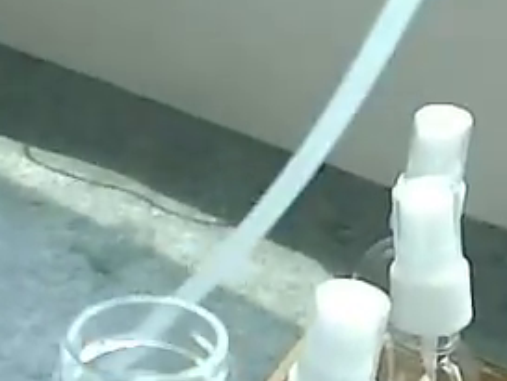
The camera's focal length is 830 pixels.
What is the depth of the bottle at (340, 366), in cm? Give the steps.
Real size: about 1.8 cm
Opposite edges: (300, 356), (376, 375)
Size in the image = sqrt((376 - 300)^2 + (375 - 356)^2) = 78 px
Distance = focal length * real size / size in the image = 830 * 1.8 / 78 = 19.2 cm
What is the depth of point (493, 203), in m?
0.48
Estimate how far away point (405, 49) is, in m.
0.47
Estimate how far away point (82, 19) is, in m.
0.60
